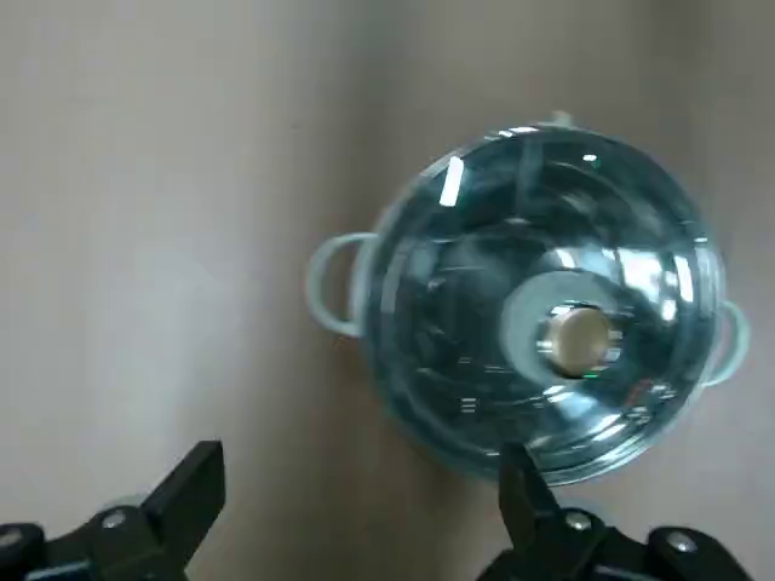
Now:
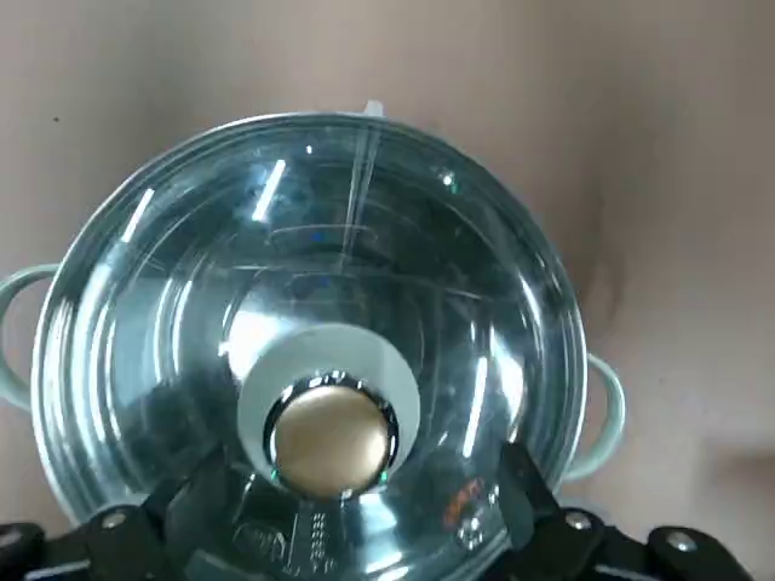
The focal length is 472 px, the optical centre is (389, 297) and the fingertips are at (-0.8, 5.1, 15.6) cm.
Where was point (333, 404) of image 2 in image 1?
[585, 317]
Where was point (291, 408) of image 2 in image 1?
[562, 324]
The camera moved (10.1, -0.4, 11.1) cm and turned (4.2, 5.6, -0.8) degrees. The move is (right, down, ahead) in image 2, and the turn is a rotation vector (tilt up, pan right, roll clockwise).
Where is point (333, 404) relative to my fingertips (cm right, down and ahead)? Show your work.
In image 1: (585, 317)
Lens distortion: small
Corrected for the turn = (585, 317) rotated by (-4.2, -5.6, 0.8) degrees = (533, 353)
Shift in x = 533 − 333 = 200 px
Pixels from centre = 533 − 389 = 144 px
Depth = (focal length × move right − pixels from centre × move ahead) ÷ shift = (472 × 10.1 − 144 × 11.1) ÷ 200 = (4767.2 − 1598.4) ÷ 200 = 3168.8 ÷ 200 = 15.8 cm
Right of the camera = (x − centre x) × depth ÷ focal length = (333 − 389) × 15.8 ÷ 472 = -1.9 cm
Down from the camera = (y − centre y) × depth ÷ focal length = (404 − 297) × 15.8 ÷ 472 = 3.6 cm
Offset = (right, down, depth) − fingertips = (-1.9, 3.6, 15.8) − (-0.8, 5.1, 15.6) = (-1.1, -1.5, 0.2) cm
Between the fingers? maybe
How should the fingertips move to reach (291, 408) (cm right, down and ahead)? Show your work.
In image 1: (562, 324)
Lens distortion: small
Corrected for the turn = (562, 324) rotated by (-4.2, -5.6, 0.8) degrees = (512, 360)
Shift in x = 512 − 291 = 221 px
Pixels from centre = 512 − 389 = 123 px
Depth = (focal length × move right − pixels from centre × move ahead) ÷ shift = (472 × 10.1 − 123 × 11.1) ÷ 221 = (4767.2 − 1365.3) ÷ 221 = 3401.9 ÷ 221 = 15.4 cm
Right of the camera = (x − centre x) × depth ÷ focal length = (291 − 389) × 15.4 ÷ 472 = -3.2 cm
Down from the camera = (y − centre y) × depth ÷ focal length = (408 − 297) × 15.4 ÷ 472 = 3.6 cm
Offset = (right, down, depth) − fingertips = (-3.2, 3.6, 15.4) − (-0.8, 5.1, 15.6) = (-2.4, -1.5, -0.2) cm
Between the fingers? maybe
